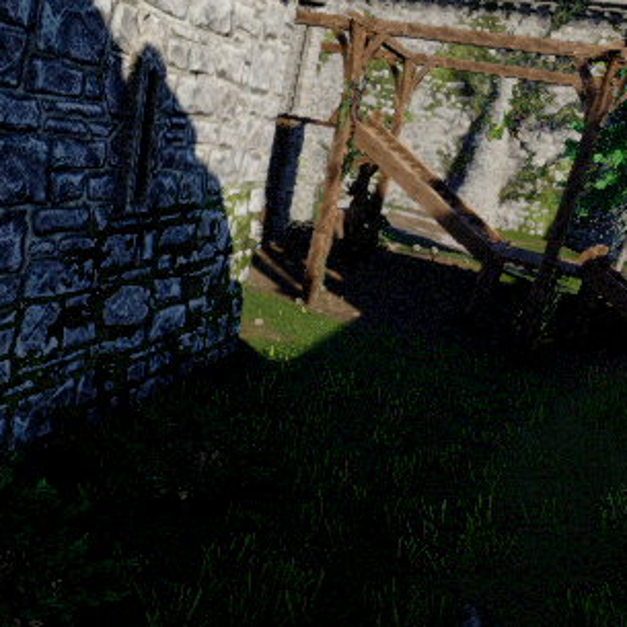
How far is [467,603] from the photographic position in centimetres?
757

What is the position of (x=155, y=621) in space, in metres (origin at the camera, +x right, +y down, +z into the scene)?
(-1.63, 3.15, 6.44)

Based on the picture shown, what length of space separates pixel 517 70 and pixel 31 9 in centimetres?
1864

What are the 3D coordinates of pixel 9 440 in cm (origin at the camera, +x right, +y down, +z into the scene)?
(-404, 170, 824)

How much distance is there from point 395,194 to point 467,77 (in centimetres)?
848

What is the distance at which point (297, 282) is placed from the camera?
70.8ft

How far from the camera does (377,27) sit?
1775 centimetres

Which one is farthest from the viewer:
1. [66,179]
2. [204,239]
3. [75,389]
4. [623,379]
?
[623,379]

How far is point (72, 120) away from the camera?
7804 mm

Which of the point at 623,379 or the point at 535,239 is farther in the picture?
the point at 535,239

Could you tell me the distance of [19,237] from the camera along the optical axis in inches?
294

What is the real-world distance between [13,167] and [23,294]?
5.17 feet

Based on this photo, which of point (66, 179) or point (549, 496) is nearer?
point (66, 179)

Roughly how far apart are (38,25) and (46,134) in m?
1.16

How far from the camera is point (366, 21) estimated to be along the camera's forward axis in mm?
17793

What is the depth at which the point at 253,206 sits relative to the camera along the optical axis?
43.7ft

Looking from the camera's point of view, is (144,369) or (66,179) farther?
(144,369)

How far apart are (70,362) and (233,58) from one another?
18.6ft

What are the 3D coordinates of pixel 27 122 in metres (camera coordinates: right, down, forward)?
(-3.22, -2.13, 7.14)

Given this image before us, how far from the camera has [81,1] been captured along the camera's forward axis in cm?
742

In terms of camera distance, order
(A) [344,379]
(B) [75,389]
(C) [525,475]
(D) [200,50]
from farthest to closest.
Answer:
(A) [344,379] → (C) [525,475] → (D) [200,50] → (B) [75,389]

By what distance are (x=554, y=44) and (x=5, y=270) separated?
14206 mm

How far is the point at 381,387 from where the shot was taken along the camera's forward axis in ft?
46.9
